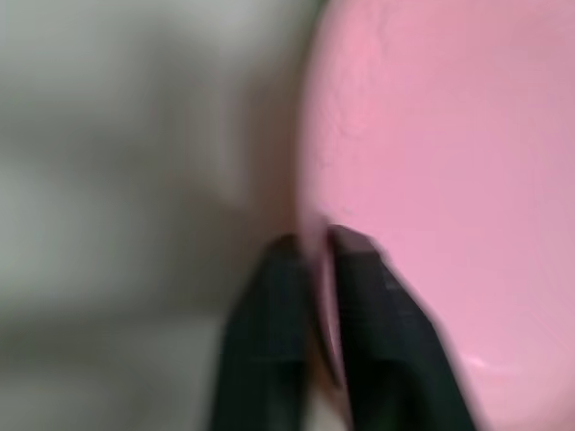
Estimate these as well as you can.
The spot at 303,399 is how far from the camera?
Depth: 65 mm.
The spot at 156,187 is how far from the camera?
Depth: 98 mm.
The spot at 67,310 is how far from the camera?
Depth: 85 mm.
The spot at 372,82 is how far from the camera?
Depth: 101 mm.
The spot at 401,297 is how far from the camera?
Depth: 70 mm.
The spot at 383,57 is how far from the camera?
Depth: 102 mm.
